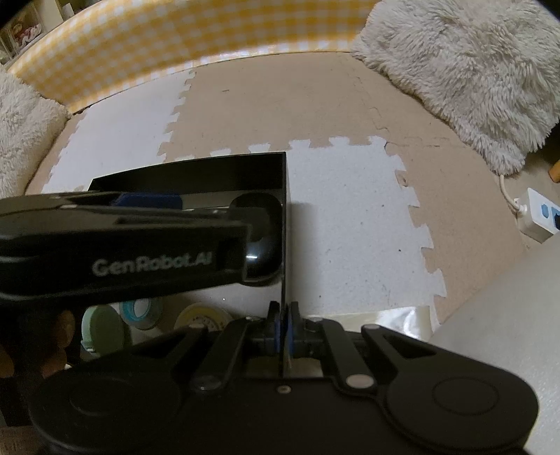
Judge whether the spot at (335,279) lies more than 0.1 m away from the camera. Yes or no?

yes

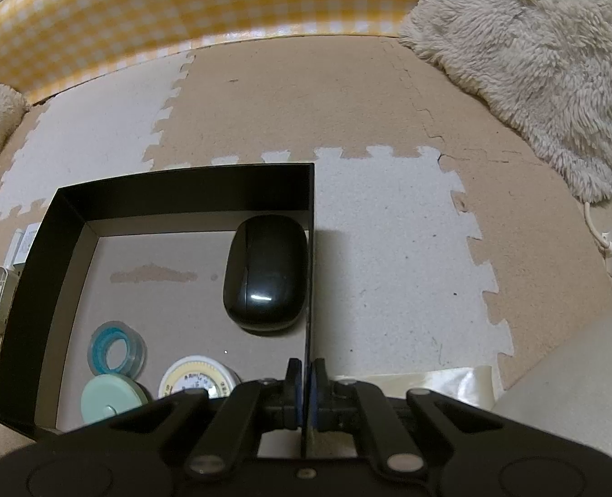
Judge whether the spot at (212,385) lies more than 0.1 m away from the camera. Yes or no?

yes

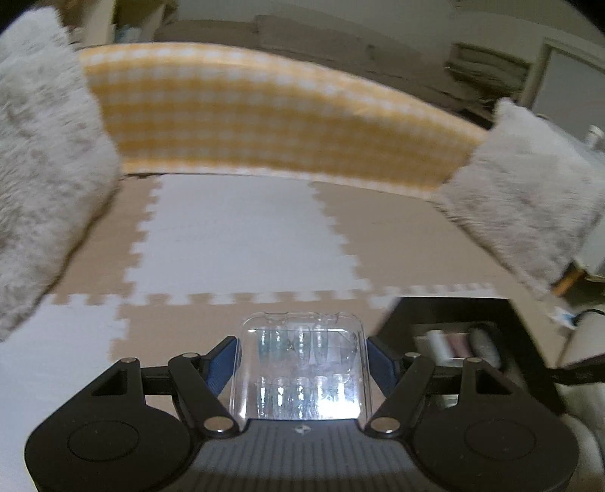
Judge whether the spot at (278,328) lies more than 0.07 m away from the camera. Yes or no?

yes

